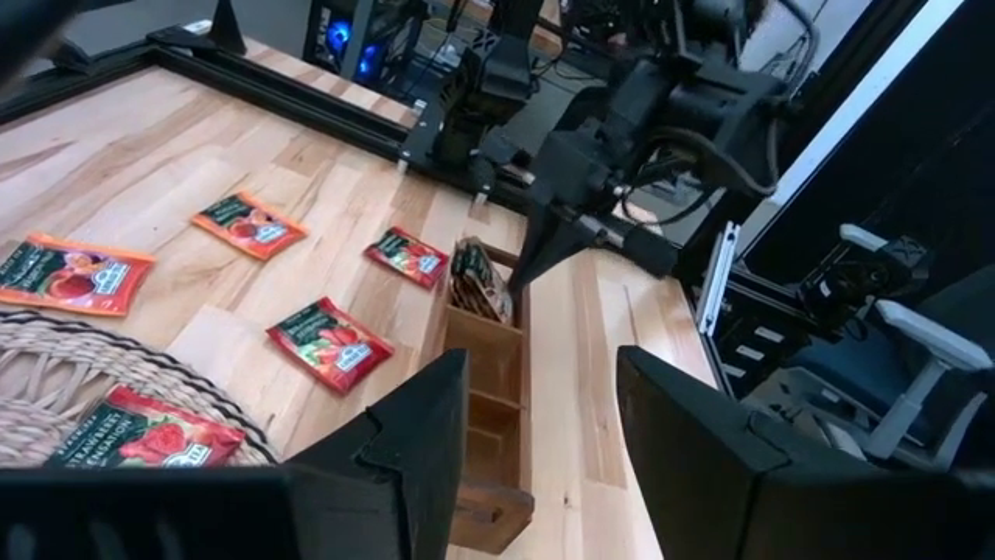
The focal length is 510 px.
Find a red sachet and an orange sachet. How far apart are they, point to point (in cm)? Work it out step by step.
Red sachet: pixel (319, 335), depth ~ 38.7 cm
Orange sachet: pixel (240, 218), depth ~ 44.6 cm
Offset across the image ~ 13.5 cm
Depth offset = 44.6 - 38.7 = 5.9 cm
Distance = sqrt(offset across the image**2 + depth offset**2) = sqrt(13.5**2 + 5.9**2) = 14.7 cm
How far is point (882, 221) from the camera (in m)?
2.176
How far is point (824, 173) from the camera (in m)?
2.525
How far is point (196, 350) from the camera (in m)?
0.339
